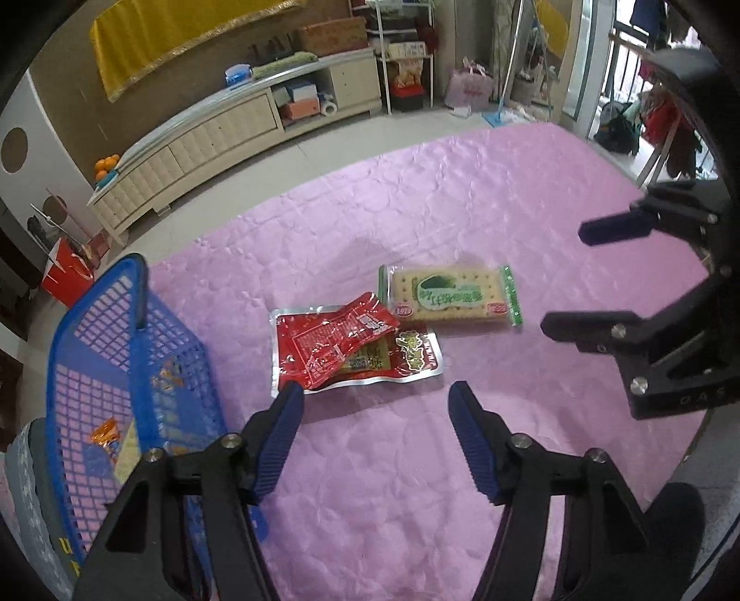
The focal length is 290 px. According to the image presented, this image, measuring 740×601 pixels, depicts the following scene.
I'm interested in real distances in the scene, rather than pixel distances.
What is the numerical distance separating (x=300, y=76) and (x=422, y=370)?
1544mm

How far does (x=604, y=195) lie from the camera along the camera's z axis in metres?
0.305

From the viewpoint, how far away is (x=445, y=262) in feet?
0.894

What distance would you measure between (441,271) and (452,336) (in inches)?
2.37

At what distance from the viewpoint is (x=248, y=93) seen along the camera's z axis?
94.4 centimetres

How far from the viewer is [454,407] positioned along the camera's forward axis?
0.348ft

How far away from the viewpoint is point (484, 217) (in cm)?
29.8

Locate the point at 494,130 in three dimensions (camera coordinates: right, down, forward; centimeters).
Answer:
(21.5, -32.3, 40.2)

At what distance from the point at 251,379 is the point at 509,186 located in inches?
15.01

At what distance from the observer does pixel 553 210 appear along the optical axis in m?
0.295

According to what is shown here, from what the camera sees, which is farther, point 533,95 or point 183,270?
point 533,95

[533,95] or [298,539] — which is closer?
[298,539]

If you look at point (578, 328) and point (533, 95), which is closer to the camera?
point (578, 328)

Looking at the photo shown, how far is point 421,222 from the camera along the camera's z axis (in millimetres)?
302

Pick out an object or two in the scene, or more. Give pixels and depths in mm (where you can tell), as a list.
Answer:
- pink cloth [463, 194]: 320 mm
- grey chair cushion [28, 486]
- small red packet [342, 331]: 227 mm
- green-and-white cracker pack [451, 296]: 235 mm
- larger red snack pouch [407, 358]: 223 mm
- blue mesh basket [134, 333]

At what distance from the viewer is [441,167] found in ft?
1.157

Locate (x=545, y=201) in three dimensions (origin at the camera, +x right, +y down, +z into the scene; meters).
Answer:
(0.224, -0.142, 0.303)

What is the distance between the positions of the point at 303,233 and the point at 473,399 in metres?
0.276
